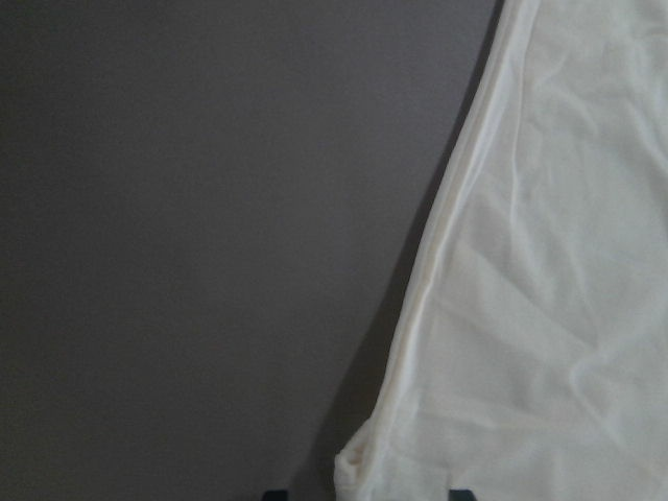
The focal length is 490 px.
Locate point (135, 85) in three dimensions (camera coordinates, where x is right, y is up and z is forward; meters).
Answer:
(-0.062, 0.053, 0.151)

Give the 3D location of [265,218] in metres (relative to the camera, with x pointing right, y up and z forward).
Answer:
(-0.023, 0.011, 0.159)

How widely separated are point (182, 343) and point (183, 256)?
2.7cm

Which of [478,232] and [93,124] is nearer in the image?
[93,124]

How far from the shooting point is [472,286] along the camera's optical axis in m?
0.174

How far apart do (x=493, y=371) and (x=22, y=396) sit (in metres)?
0.151

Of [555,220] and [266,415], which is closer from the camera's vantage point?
[266,415]

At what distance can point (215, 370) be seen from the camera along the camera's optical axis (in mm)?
153

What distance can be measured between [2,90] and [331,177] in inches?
4.02

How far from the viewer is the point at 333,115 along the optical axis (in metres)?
0.166

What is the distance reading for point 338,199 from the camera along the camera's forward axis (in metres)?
0.165

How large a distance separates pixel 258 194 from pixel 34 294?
0.237 ft

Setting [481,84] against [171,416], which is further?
[481,84]

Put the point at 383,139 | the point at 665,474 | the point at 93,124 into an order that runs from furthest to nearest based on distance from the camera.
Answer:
the point at 665,474, the point at 383,139, the point at 93,124

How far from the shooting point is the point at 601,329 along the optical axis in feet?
0.610

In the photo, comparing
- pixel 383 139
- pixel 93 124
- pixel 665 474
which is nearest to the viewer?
pixel 93 124

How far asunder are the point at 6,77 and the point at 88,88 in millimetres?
23

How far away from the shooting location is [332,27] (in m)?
0.167

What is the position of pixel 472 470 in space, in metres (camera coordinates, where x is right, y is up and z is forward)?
(0.048, -0.076, 0.170)

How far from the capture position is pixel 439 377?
0.555 feet

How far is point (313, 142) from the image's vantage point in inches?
6.44

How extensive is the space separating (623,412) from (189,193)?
180 millimetres

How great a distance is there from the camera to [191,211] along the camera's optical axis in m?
0.153
